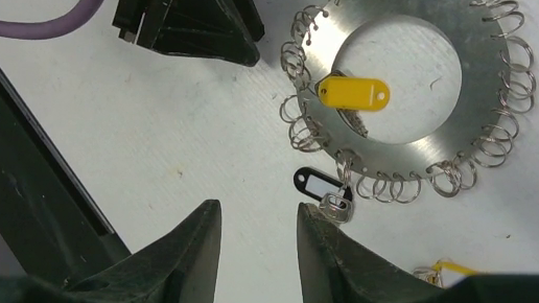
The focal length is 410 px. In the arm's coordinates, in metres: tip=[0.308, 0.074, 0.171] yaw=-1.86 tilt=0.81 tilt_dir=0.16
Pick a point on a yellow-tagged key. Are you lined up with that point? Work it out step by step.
Yellow-tagged key: at (346, 93)
Spot straight below the gripper: (356, 154)
Gap right in the picture ~ -0.008 m
Gap up in the picture ~ 0.044 m
Picture right, in the arm's axes = (cos(yaw), sin(yaw)) = (cos(-1.86), sin(-1.86)) = (-0.285, -0.958)
Picture up, in the arm's axes = (-sin(yaw), cos(yaw)) = (0.958, -0.285)
Move = gap right * picture right + gap up * picture up = -0.008 * (-0.285, -0.958) + 0.044 * (0.958, -0.285) = (0.044, -0.005) m
Goal = tip + move = (0.308, 0.074) + (0.044, -0.005) = (0.352, 0.069) m
Distance to move = sqrt(0.044**2 + (-0.005)**2) = 0.044 m
Lined up (within 0.02 m)? 0.044 >= 0.02, so no
